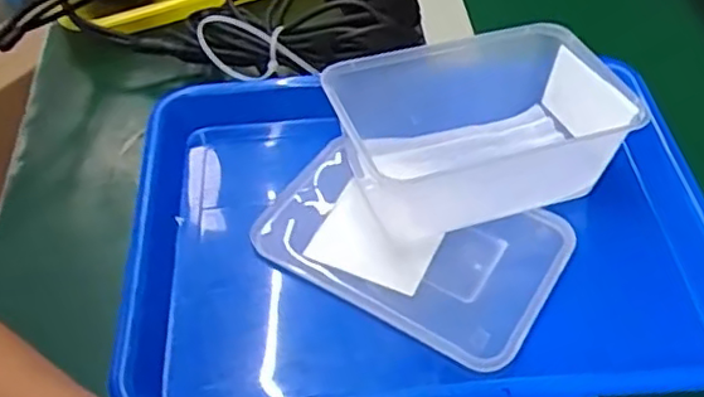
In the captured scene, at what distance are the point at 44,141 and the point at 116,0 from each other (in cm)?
12.2

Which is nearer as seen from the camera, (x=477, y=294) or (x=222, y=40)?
(x=477, y=294)

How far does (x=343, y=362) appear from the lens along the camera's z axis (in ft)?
1.30

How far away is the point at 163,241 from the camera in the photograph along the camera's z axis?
455 mm

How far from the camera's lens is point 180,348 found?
40.7 cm

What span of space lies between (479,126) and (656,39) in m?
1.37

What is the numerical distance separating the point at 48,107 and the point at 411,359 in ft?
1.09

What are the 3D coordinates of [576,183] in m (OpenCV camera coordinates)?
(0.133, -0.009, 0.439)

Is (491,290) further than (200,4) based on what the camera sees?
No

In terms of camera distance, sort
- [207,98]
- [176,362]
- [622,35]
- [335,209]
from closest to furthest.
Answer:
[176,362] < [335,209] < [207,98] < [622,35]

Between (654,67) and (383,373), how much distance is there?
5.117 ft

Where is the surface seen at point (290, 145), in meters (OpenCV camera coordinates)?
(-0.042, -0.036, 0.506)

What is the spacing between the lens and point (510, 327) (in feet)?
1.31

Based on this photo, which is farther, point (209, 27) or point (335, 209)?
point (209, 27)

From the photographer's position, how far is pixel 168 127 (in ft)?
1.64

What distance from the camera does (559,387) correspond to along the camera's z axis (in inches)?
13.86

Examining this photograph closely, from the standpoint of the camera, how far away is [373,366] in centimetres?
39.3

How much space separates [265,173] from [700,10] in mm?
1465

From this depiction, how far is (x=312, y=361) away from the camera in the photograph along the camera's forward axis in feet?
1.30

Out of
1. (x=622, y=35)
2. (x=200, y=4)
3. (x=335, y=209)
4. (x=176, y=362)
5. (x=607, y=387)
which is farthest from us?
(x=622, y=35)

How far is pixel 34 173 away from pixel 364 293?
0.26 metres

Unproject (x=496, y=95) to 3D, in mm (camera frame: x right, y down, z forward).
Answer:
(98, -70, 499)

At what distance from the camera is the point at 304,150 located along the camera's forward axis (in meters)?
0.50
